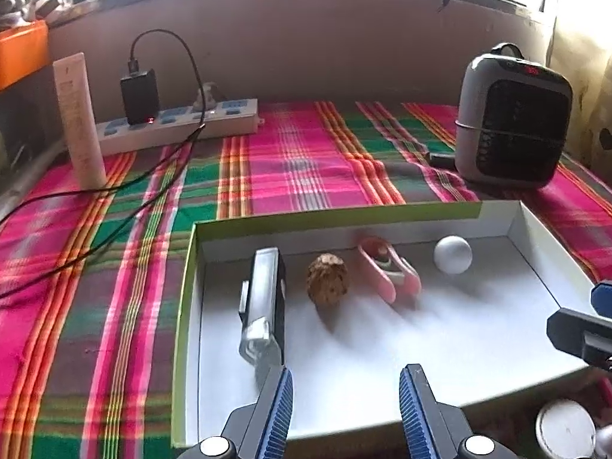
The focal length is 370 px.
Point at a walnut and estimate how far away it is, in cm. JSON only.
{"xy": [326, 280], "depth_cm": 20.3}
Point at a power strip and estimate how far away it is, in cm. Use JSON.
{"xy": [230, 118], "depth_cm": 39.7}
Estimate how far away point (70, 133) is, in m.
0.271
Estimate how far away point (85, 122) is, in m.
0.271
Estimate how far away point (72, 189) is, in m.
0.321
